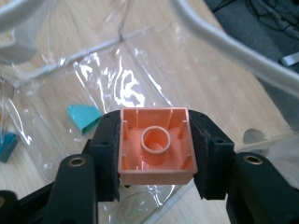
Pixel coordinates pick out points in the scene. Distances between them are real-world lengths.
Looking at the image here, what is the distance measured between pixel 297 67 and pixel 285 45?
18.5cm

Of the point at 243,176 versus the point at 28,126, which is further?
the point at 28,126

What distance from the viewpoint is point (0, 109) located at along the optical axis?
0.776 ft

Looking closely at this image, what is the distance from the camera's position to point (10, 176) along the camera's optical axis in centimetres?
21.8

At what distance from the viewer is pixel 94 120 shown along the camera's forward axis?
0.785ft

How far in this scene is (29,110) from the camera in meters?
0.247

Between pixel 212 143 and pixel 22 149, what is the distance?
0.238 meters

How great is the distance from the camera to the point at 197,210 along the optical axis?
0.272 meters

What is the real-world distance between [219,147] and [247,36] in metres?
1.570

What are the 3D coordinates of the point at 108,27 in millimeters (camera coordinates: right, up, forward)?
(-68, 137, 325)

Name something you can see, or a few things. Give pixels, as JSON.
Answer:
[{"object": "open clear bag", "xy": [125, 88]}, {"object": "orange block", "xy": [157, 145]}]

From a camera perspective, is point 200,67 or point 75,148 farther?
point 200,67

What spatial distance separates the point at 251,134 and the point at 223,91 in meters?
0.083

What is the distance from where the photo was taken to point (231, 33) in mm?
1373

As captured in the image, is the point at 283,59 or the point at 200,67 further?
the point at 283,59

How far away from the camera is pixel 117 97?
290 mm

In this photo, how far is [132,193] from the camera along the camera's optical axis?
25.3 cm

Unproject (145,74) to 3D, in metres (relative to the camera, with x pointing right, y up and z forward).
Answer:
(-0.007, 0.059, 0.317)
